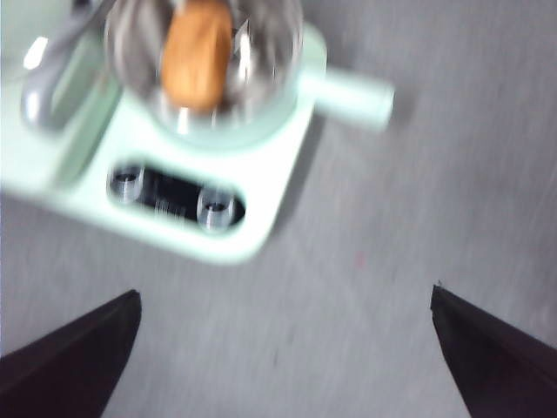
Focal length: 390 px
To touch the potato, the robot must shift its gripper 0.070 metres left, 0.072 metres up and 0.227 metres forward.
